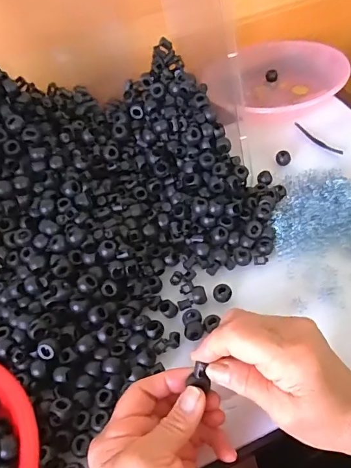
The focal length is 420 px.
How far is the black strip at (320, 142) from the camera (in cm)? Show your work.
Endpoints: (293, 124), (342, 154)
Physical size ≈ 7.1 cm
Size in the image = √((342 − 293)² + (154 − 124)²) = 57 px
Distance = focal length × physical size ÷ size in the image = 420 × 7.1 ÷ 57 = 52.3 cm
